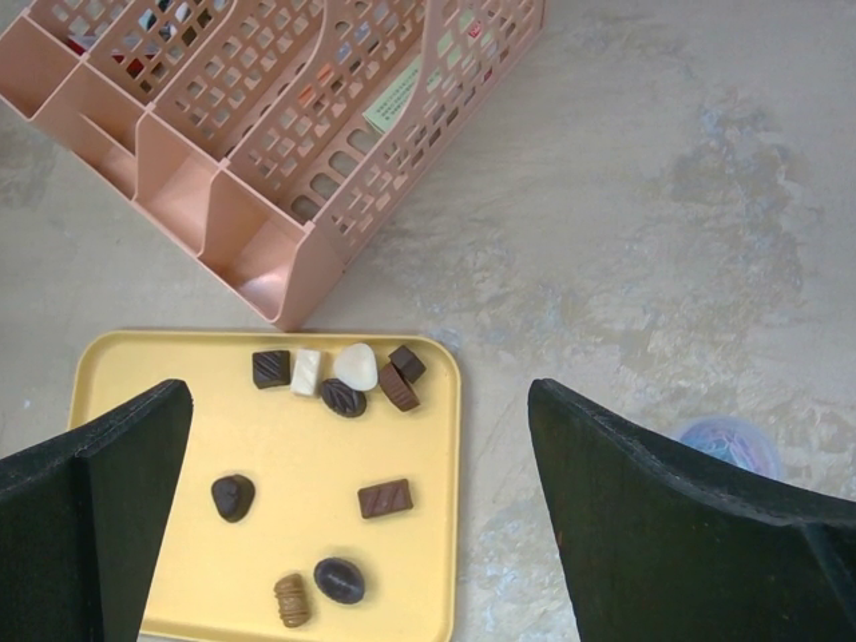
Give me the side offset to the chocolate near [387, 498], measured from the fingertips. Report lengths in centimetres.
Right 1.7cm
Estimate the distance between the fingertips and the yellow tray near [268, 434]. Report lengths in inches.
Approximately 11.7in
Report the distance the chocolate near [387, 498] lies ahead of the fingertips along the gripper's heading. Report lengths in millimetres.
Approximately 75mm
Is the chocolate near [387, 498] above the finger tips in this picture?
No
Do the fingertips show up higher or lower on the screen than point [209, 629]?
Higher
